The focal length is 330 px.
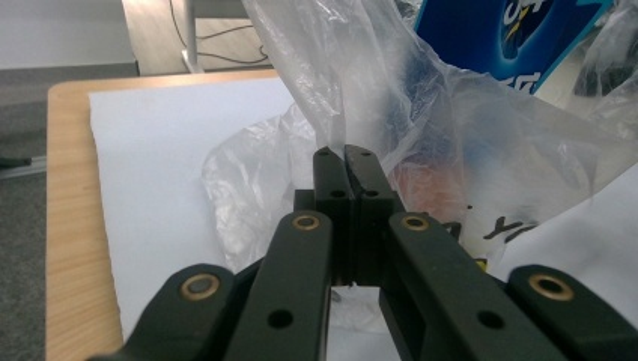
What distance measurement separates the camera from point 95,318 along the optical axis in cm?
22.2

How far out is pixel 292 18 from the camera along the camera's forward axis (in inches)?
5.42

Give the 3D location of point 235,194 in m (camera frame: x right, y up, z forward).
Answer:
(-0.074, -0.012, 0.289)

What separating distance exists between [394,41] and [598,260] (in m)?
0.349

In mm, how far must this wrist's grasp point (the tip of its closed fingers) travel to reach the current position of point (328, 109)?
44

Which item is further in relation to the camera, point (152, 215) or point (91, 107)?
point (91, 107)

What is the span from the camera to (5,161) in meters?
1.021

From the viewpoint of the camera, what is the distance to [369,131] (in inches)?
5.93

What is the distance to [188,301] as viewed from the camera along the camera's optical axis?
56 mm

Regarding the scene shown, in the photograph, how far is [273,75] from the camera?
51.5 centimetres

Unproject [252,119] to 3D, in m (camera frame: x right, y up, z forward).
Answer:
(-0.081, 0.074, 0.398)

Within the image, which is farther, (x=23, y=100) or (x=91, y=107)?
(x=23, y=100)

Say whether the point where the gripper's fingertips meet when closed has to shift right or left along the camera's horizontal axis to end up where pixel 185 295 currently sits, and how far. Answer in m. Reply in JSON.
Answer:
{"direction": "left", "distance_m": 0.033}

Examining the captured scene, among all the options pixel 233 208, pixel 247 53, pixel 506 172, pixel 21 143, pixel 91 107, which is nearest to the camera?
pixel 506 172

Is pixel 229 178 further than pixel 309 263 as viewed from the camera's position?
Yes

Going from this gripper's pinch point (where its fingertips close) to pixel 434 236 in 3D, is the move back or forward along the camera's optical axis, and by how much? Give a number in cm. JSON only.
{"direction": "back", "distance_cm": 4.0}

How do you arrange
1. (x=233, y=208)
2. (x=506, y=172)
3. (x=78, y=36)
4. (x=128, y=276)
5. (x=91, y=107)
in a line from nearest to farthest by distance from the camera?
(x=506, y=172), (x=128, y=276), (x=233, y=208), (x=91, y=107), (x=78, y=36)

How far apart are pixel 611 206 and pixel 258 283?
52.1 centimetres

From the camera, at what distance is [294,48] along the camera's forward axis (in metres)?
0.143

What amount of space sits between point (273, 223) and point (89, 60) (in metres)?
1.627

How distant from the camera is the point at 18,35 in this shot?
1.262m

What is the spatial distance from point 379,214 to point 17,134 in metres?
1.542

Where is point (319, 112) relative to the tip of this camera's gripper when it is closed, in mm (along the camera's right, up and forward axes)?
(-10, 32, 30)

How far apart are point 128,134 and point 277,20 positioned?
26.6 cm

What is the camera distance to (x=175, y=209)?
0.914 ft

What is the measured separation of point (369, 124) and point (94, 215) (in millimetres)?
258

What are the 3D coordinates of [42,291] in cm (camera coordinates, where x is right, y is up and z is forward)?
(-67.8, -27.1, 79.6)
